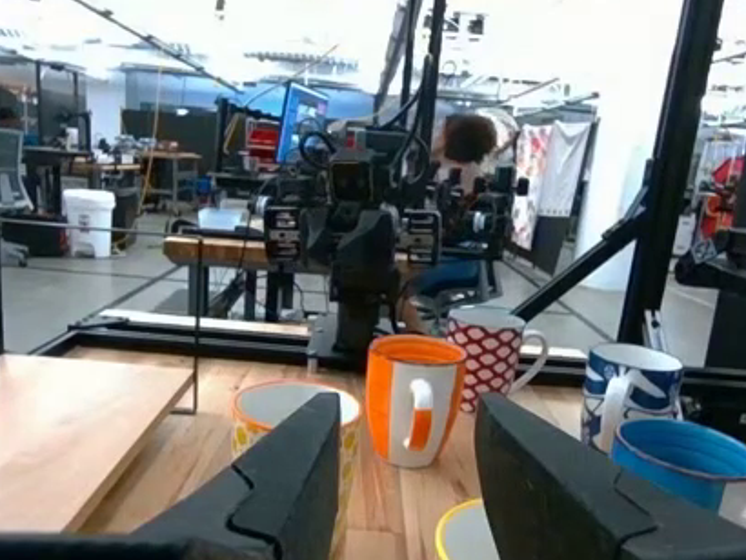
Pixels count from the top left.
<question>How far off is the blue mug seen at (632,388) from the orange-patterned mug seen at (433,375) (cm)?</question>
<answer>I'd say 18.2 centimetres.</answer>
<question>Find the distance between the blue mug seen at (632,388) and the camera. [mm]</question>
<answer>Roughly 520 millimetres.</answer>
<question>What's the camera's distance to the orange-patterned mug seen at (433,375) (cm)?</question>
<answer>That's 49.0 centimetres.</answer>
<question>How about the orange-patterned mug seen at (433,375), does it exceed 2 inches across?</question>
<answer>yes</answer>
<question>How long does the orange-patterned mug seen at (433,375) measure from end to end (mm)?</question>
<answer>Roughly 121 millimetres at its longest.</answer>
